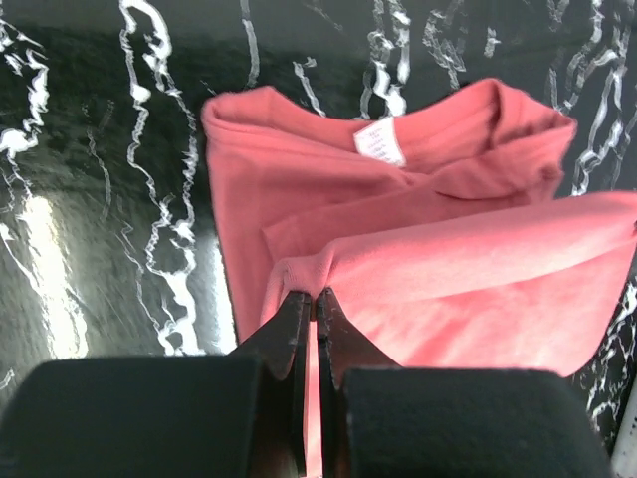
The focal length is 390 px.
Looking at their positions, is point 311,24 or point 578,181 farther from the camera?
point 578,181

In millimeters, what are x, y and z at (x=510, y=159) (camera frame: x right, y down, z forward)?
(124, -54, 252)

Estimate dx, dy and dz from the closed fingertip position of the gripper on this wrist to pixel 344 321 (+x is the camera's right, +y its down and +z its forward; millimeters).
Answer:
(8, 1, -47)

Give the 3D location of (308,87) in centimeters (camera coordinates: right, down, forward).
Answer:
(-0.6, -8.4, 21.0)

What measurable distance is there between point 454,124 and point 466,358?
0.151 m

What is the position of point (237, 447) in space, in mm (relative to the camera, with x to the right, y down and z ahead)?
(-7, 18, 33)

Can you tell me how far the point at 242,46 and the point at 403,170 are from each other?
11.4 cm

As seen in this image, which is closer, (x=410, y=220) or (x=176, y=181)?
(x=176, y=181)

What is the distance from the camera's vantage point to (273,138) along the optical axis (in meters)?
0.195

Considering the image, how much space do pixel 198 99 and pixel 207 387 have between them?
7.29 inches

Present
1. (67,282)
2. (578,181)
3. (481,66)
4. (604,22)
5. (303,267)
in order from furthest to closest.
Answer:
(578,181)
(604,22)
(481,66)
(67,282)
(303,267)

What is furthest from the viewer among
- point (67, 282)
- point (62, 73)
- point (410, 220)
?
point (410, 220)

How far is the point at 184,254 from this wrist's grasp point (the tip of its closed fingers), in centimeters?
9.5

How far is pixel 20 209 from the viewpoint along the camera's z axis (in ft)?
0.573

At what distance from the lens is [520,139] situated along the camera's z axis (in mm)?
251

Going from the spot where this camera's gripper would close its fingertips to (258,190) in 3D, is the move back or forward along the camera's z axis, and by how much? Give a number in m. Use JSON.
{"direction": "forward", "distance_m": 0.051}

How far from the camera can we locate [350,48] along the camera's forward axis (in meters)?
0.213

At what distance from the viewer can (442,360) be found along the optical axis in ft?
0.795

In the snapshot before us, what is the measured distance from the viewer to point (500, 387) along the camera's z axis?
0.109ft

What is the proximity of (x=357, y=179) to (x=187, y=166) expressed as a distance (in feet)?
0.296

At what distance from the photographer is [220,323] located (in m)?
0.229

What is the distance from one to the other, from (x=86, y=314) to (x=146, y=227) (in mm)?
55

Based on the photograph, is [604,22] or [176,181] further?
[604,22]

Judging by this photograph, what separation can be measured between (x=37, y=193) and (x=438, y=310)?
21.7 cm

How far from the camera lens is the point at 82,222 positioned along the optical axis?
18.6cm

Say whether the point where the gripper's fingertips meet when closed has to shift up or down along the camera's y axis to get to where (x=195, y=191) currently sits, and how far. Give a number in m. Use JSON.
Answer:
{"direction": "up", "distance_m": 0.046}

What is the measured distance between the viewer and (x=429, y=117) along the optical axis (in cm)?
23.9
